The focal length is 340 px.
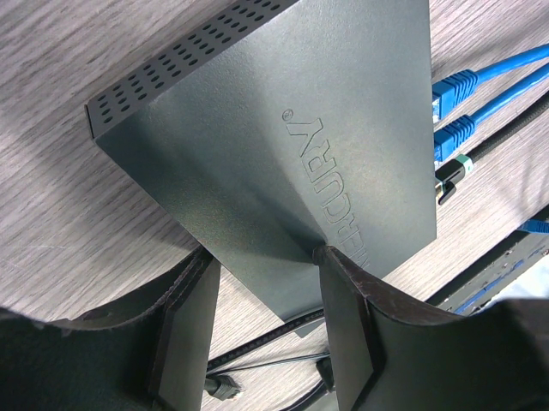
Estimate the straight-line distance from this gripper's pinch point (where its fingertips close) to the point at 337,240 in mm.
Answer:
31

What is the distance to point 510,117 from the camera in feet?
0.677

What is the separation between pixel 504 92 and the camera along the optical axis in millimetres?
160

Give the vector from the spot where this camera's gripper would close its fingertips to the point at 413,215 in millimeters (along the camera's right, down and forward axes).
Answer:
(72, -14, 19)

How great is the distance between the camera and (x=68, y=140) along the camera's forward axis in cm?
9.8

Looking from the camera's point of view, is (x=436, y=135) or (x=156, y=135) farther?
(x=436, y=135)

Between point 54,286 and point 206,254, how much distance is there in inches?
2.30

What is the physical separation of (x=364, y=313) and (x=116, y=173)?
0.287 feet

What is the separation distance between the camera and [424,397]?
0.180 feet

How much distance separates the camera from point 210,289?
0.416 ft

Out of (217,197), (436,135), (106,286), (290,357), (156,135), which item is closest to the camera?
(156,135)

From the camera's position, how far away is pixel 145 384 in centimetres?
6.5

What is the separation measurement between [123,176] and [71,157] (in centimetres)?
1.7

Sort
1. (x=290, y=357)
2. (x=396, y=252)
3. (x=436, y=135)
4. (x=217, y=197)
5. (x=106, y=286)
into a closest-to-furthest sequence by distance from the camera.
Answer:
(x=217, y=197) < (x=106, y=286) < (x=436, y=135) < (x=396, y=252) < (x=290, y=357)

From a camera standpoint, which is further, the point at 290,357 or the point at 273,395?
the point at 273,395

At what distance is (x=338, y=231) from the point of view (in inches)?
5.75

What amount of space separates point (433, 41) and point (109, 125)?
0.435 feet

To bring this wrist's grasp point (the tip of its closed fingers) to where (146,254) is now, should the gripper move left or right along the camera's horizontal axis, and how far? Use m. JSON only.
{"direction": "left", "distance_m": 0.049}

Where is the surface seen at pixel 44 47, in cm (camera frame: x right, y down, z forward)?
(-5.7, -4.0, 8.3)

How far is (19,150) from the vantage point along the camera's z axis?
0.306ft

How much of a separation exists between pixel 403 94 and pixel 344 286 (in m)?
0.069

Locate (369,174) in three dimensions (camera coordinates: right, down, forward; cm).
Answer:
(3.7, -1.3, 13.2)

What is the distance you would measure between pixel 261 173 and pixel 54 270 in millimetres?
84

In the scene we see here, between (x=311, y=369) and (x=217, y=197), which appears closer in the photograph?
(x=217, y=197)

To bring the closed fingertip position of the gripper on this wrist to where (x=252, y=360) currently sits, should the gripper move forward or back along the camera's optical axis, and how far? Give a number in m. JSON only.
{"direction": "forward", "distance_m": 0.085}

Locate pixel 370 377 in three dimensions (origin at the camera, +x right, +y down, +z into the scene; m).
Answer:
(0.021, 0.037, 0.072)

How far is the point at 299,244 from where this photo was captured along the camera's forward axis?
138 mm
